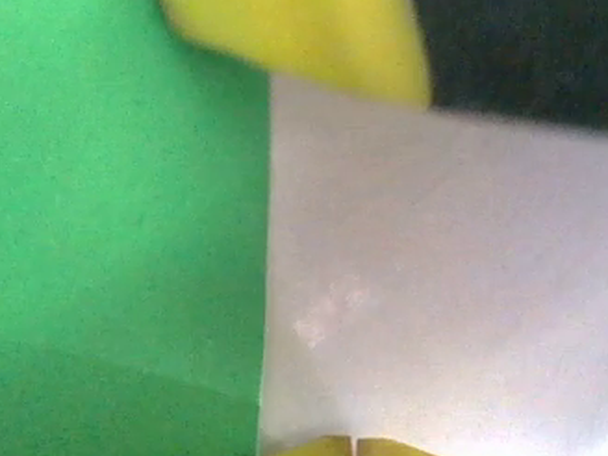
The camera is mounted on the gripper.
What distance is the spot at pixel <171, 256> from the camera at? No need to be exact. Tell me briefly. Answer: About 8 cm from the camera.
For this image, determine the depth of the spot at pixel <4, 208>. No need to be exact. Tell me briefly. Answer: I'd say 7 cm.
how far is it the spot at pixel <186, 177> to the spot at pixel <171, 256>
No need to be exact. Tell me briefly. Answer: 1 cm
Of the spot at pixel <527, 36> and the spot at pixel <201, 360>, which sits deeper in the scene? Tell me briefly. Answer: Looks like the spot at pixel <201, 360>.
Given 3 cm, is the spot at pixel <349, 52> nearer the camera than that? Write 1 for yes and 0 for no. Answer: 0
Give me the range from the camera to the spot at pixel <262, 104>. No need to be exact. Tell me briefly. Answer: Somewhere near 8 cm.
Could you estimate how far the spot at pixel <186, 177> is from the camera? No need to be exact. Tell me briefly. Answer: Estimated at 8 cm.
